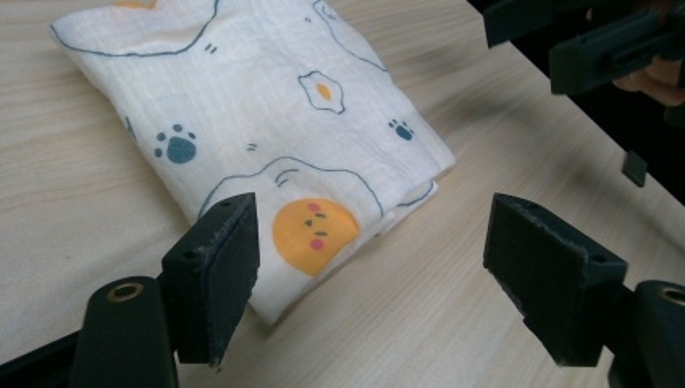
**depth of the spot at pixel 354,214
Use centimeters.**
~15.1cm

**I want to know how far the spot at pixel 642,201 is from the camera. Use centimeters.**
~29.4cm

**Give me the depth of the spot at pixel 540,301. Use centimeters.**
~7.7cm

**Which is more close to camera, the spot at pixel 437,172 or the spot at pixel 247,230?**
The spot at pixel 247,230

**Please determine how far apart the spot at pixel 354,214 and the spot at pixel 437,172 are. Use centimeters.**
~6.7cm

